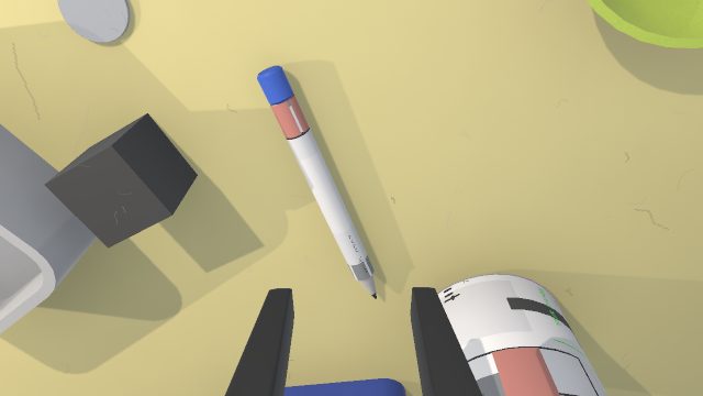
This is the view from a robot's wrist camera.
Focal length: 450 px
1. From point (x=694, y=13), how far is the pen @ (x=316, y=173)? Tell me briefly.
Roughly 14.0 cm.
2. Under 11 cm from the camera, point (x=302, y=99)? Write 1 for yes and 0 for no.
0
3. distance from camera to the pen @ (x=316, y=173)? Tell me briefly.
Close to 18.1 cm.
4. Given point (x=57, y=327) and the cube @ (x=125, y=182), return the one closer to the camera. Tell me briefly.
That would be the cube @ (x=125, y=182).
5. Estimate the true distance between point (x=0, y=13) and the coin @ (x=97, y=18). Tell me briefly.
Best guess: 3.5 cm.
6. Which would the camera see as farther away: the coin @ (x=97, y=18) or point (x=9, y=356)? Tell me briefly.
I think point (x=9, y=356).
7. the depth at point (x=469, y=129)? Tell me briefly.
Maybe 18.2 cm.
